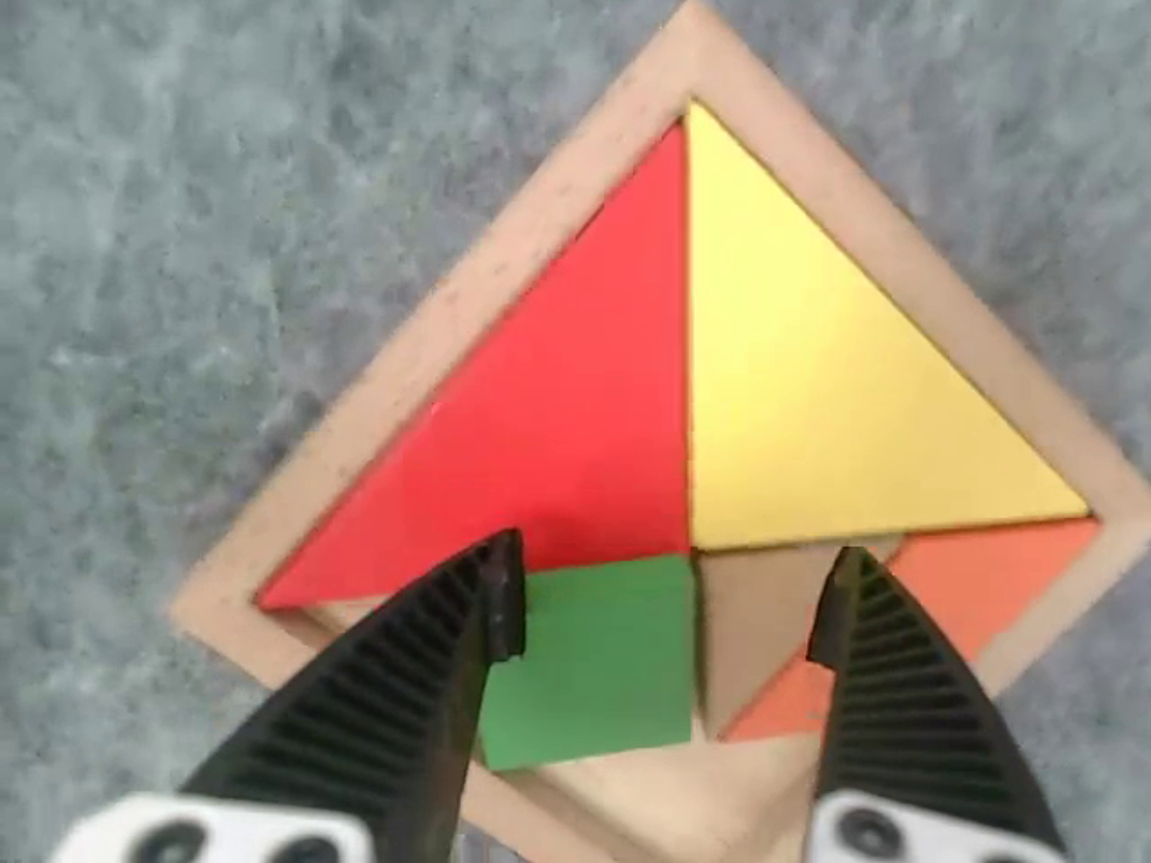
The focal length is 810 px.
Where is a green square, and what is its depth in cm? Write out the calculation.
Location: (603, 657)
Endpoints: (574, 569), (599, 754)
Span in pixels = sqrt((599 - 574)^2 + (754 - 569)^2) = 187 px
Physical span: about 3.3 cm
Distance from the camera = focal length * physical span / span in pixels = 810 * 3.3 / 187 = 14.3 cm
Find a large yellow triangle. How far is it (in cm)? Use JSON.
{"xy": [810, 394], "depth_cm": 13.5}
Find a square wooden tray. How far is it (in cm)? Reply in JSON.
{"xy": [522, 234], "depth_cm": 12.6}
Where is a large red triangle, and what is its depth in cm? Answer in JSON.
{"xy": [558, 412], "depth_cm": 13.2}
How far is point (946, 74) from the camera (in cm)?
13.4
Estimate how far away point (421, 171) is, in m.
0.129
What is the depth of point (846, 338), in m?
0.134
